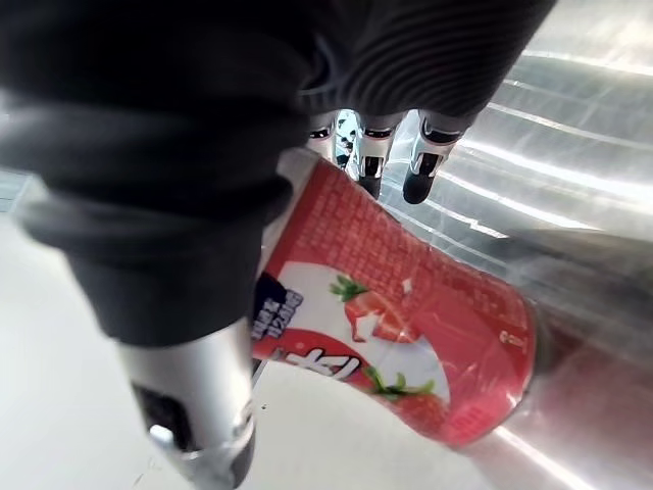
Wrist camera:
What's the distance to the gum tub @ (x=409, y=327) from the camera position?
10 centimeters.

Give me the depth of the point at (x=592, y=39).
17 centimeters.

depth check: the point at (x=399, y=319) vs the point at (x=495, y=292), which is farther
The point at (x=495, y=292).

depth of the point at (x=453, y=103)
8 centimeters.

